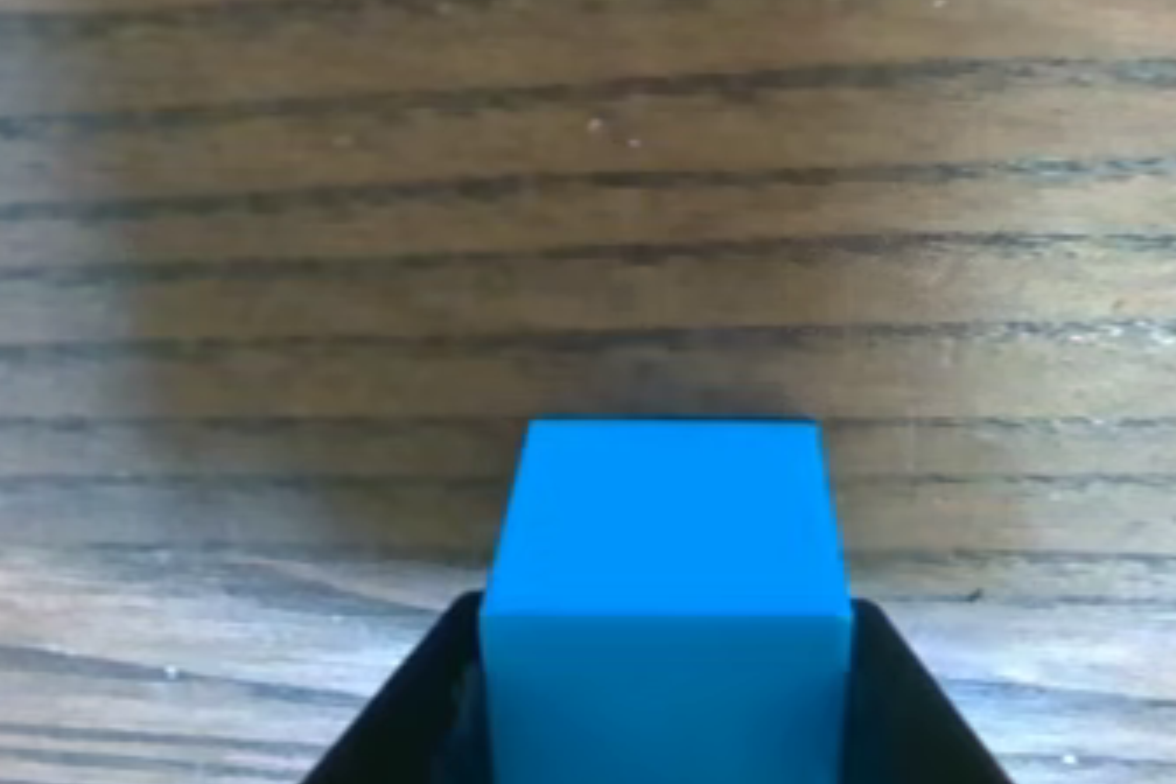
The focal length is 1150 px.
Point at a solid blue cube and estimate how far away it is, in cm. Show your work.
Pixel: (663, 603)
Edge pixels: (481, 645), (848, 645)
Size in pixels = 848 - 481 = 367 px
Actual size ~ 2.6 cm
Depth = focal length * actual size / size in pixels = 1150 * 2.6 / 367 = 8.1 cm
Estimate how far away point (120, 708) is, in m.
0.119
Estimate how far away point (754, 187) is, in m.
0.096
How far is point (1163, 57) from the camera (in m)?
0.091
